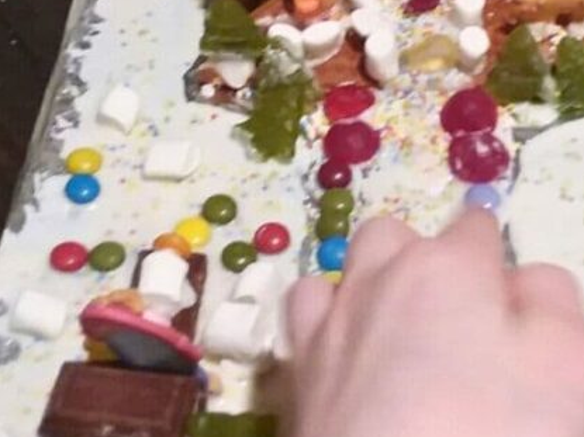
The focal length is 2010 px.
Query: i need the depth for the chocolate candy bar piece located at (121, 418)
(in metres)
Result: About 0.572 metres.
Query: Could you tell me how far apart the foil-wrapped board located at (557, 210) and the chocolate candy bar piece located at (121, 418) really are? (in metres)
Result: About 0.160 metres.
Query: Tell me how far it is between the spot at pixel (532, 42) and the spot at pixel (111, 47). (in metres)
Result: About 0.154 metres.
Query: Please tell me the depth of the spot at pixel (163, 389) as seen from the camera. (in metres)
Result: About 0.581 metres.
Query: Need depth of the foil-wrapped board from the camera. (in metres)
Result: About 0.651 metres.
Query: how far between the spot at pixel (206, 259) and the spot at pixel (163, 389)
(in metres)
Result: About 0.065 metres.
Query: Estimate the camera's range to the spot at pixel (206, 259). (in metres)
Result: About 0.638 metres.
